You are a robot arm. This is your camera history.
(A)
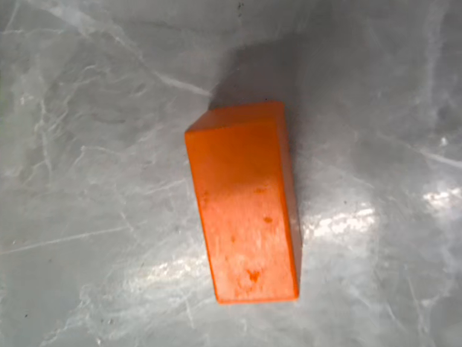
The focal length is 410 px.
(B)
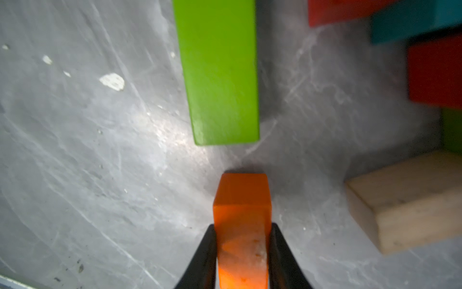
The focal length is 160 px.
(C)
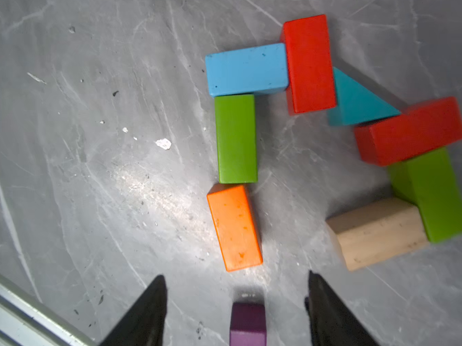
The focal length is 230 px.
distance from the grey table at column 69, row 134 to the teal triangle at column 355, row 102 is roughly 9.2 in
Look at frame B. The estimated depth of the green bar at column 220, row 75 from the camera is 2.6 in.
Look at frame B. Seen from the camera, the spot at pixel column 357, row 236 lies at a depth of 4.9 in.
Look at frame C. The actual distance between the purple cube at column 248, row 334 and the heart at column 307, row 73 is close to 7.4 in.
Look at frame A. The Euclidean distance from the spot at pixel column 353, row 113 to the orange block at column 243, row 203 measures 2.1 in.
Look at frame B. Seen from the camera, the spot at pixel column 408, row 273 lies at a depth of 5.3 in.
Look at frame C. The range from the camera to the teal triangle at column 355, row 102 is 6.2 in.
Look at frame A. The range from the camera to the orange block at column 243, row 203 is 5.2 in.
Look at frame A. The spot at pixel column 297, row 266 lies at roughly 5.6 in from the camera.
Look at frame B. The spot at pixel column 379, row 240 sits 3.5 in from the camera.
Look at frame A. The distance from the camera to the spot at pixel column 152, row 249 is 7.1 in.
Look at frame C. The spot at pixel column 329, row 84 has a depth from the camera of 6.1 in.
